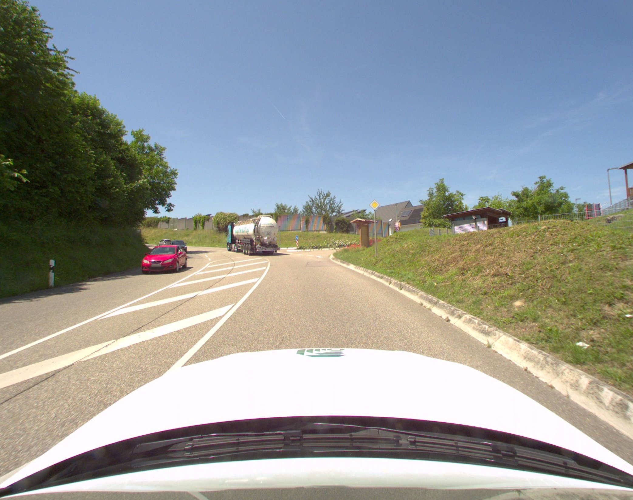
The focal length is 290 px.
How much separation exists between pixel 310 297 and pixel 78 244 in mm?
15597

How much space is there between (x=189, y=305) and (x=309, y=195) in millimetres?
52664

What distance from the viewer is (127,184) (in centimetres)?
2528

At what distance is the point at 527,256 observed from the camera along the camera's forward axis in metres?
6.16

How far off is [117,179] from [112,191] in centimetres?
187

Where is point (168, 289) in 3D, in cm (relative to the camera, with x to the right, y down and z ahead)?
(-487, 127, 975)

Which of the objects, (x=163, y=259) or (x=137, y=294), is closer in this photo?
(x=137, y=294)

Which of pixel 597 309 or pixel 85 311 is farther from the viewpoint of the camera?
pixel 85 311

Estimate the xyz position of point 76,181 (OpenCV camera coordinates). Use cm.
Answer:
(-1317, -372, 1598)

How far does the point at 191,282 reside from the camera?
11171mm

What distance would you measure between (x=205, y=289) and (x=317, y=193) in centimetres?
5069

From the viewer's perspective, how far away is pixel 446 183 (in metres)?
35.4

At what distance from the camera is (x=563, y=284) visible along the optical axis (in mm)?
4536

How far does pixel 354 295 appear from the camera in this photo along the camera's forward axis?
7658 millimetres

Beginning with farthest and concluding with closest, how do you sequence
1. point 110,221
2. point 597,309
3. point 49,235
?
point 110,221 → point 49,235 → point 597,309

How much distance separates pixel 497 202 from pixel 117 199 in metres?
30.2

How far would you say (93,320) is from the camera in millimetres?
5920

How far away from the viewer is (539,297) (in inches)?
185

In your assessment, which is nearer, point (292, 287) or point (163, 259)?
point (292, 287)

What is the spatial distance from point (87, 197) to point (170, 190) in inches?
758

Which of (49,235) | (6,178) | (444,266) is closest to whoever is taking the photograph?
(444,266)

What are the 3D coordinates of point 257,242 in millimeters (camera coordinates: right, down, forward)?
(-5580, -765, 27740)

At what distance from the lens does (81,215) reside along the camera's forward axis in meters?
17.7
